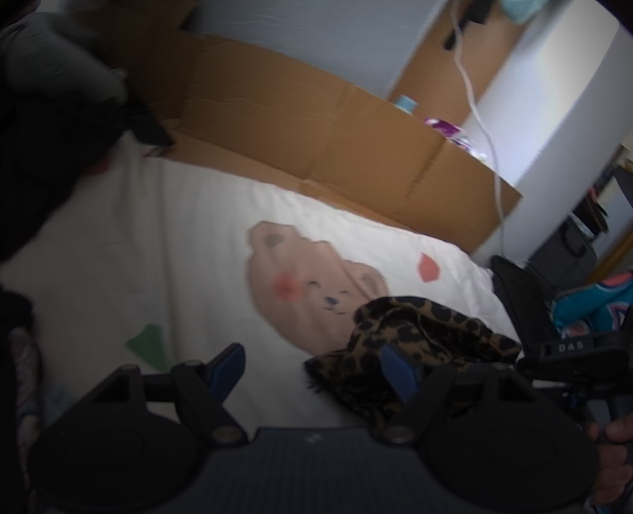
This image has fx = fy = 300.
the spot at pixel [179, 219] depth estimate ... 12.4 inches.
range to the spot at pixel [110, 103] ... 9.9 inches.
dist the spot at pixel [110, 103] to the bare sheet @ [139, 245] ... 7.9 inches.
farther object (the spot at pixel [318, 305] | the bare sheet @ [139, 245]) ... The spot at pixel [318, 305].
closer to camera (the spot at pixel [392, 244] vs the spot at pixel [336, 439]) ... The spot at pixel [336, 439].
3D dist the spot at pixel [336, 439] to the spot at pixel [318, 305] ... 11.1 inches.
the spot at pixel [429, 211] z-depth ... 22.6 inches.
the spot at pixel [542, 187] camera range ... 19.2 inches.
